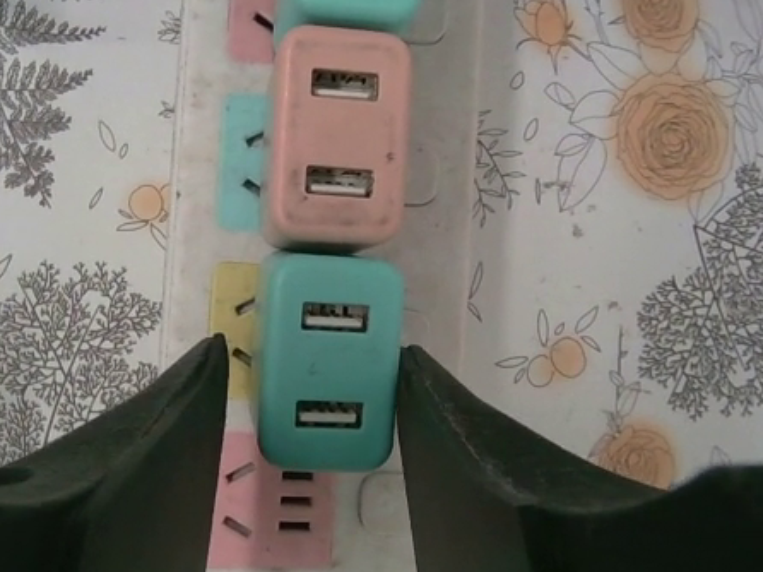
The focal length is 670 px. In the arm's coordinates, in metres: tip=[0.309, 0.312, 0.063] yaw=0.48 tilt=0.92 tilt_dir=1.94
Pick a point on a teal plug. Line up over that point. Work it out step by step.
Teal plug: at (327, 329)
Spot straight below the gripper: (310, 357)
Error right in the image ≈ 0.000 m
Error up in the image ≈ 0.007 m
Image right, in the arm's axes = (cos(yaw), sin(yaw)) = (cos(0.48), sin(0.48)) = (0.887, 0.462)
Image up, in the arm's axes = (-sin(yaw), cos(yaw)) = (-0.462, 0.887)
Move = error right · image right + error up · image up = 0.000 · (0.887, 0.462) + 0.007 · (-0.462, 0.887) = (-0.003, 0.006) m
New position = tip + move = (0.309, 0.312) + (-0.003, 0.006) = (0.306, 0.318) m
Length of the move = √((-0.003)² + 0.006²) = 0.007 m
Lined up already (within 0.02 m)? 0.007 < 0.02, so yes
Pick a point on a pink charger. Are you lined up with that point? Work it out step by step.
Pink charger: at (339, 95)
Spot straight below the gripper: (310, 357)
Error right in the image ≈ 0.002 m
Error up in the image ≈ 0.051 m
Image right, in the arm's axes = (cos(yaw), sin(yaw)) = (cos(0.48), sin(0.48)) = (0.887, 0.462)
Image up, in the arm's axes = (-sin(yaw), cos(yaw)) = (-0.462, 0.887)
Move = error right · image right + error up · image up = 0.002 · (0.887, 0.462) + 0.051 · (-0.462, 0.887) = (-0.022, 0.046) m
New position = tip + move = (0.309, 0.312) + (-0.022, 0.046) = (0.287, 0.358) m
Length of the move = √((-0.022)² + 0.046²) = 0.051 m
Lined up (within 0.02 m)? 0.051 ≥ 0.02, so no
